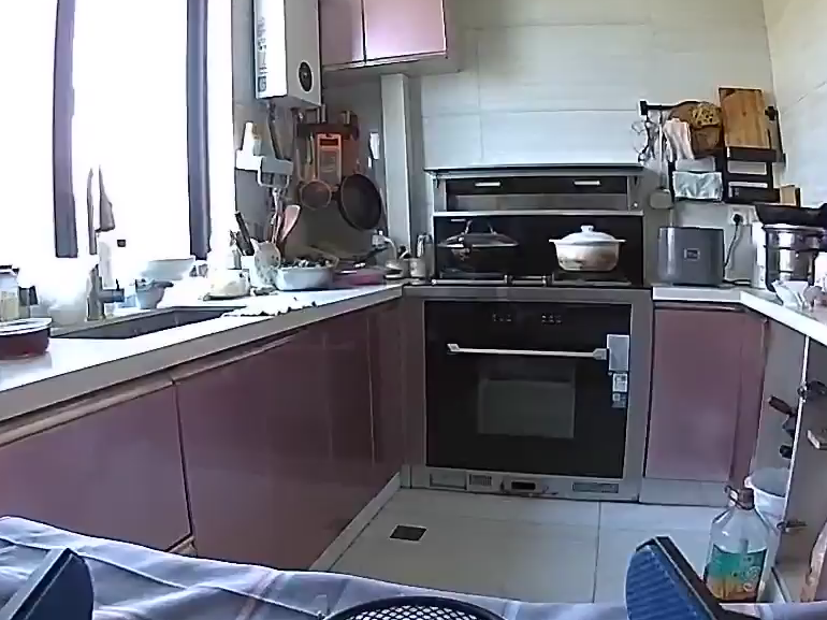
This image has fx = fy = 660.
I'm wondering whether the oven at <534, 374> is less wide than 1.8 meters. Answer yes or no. Yes.
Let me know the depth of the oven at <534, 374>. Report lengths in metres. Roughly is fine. 2.3
